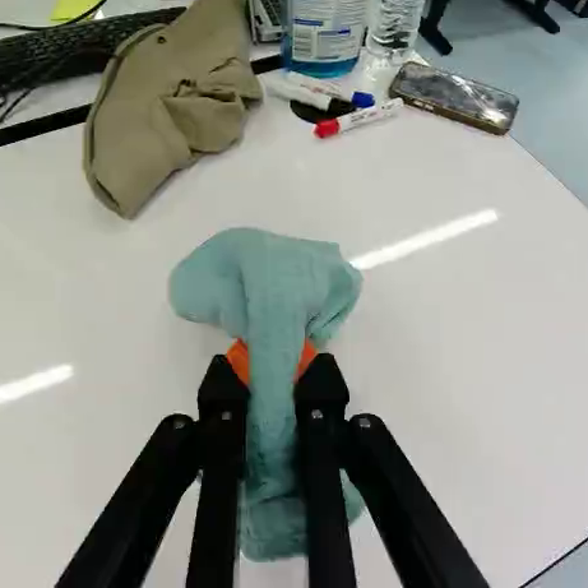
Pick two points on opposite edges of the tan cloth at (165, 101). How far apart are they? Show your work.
Actual size ~ 27.7 cm
Endpoints: (82, 162), (248, 41)
Size in pixels = sqrt((248 - 82)**2 + (162 - 41)**2) = 205 px
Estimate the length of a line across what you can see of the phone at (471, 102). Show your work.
Actual size ~ 15.9 cm
Endpoints: (396, 77), (513, 117)
Size in pixels = sqrt((513 - 396)**2 + (117 - 77)**2) = 124 px
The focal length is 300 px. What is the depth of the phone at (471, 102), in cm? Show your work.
Depth = focal length * actual size / size in pixels = 300 * 15.9 / 124 = 38.5 cm
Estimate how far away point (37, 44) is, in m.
0.420
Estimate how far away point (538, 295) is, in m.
0.289
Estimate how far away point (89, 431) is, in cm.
24.0
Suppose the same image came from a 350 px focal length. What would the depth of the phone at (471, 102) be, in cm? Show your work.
Depth = focal length * actual size / size in pixels = 350 * 15.9 / 124 = 44.9 cm
